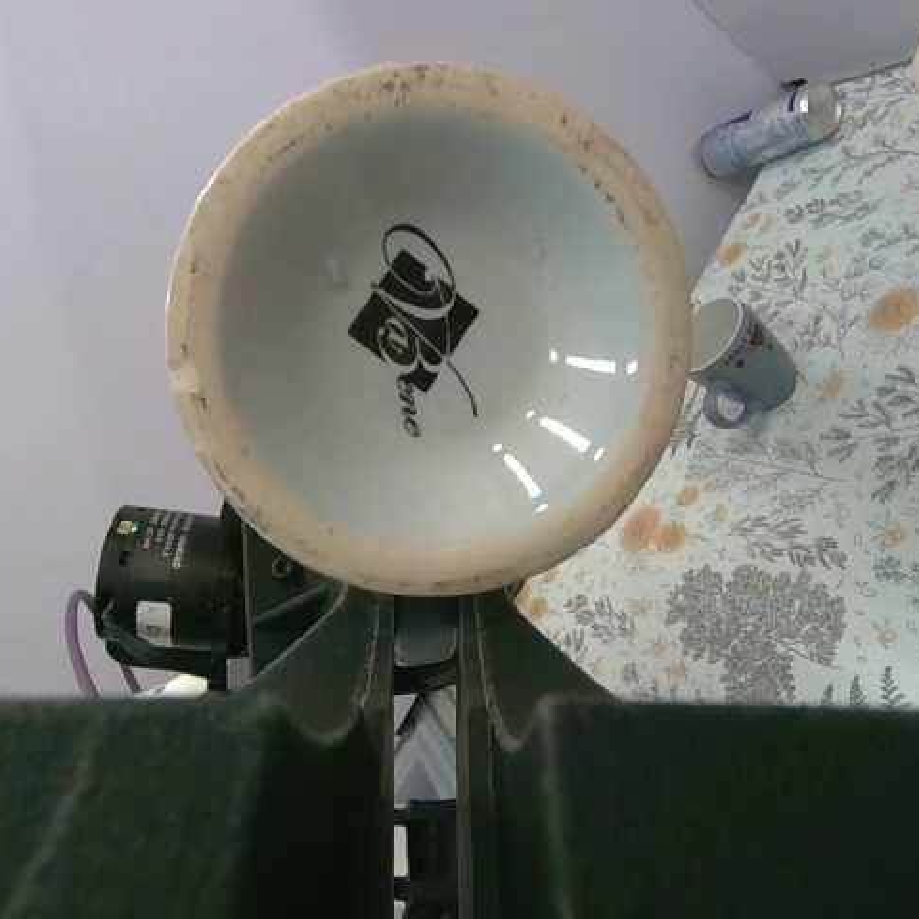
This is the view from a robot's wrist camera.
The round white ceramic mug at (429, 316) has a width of 0.065 m.
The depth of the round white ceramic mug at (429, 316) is 0.099 m.
